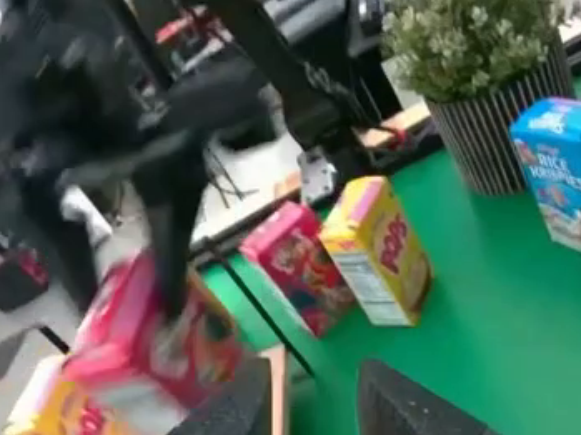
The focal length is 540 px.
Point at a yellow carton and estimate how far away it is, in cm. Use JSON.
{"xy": [370, 240], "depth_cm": 45.5}
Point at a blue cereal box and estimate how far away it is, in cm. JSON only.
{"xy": [573, 134], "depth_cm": 36.5}
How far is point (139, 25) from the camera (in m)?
1.14
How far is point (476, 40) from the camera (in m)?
0.47
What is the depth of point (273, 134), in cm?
27.7
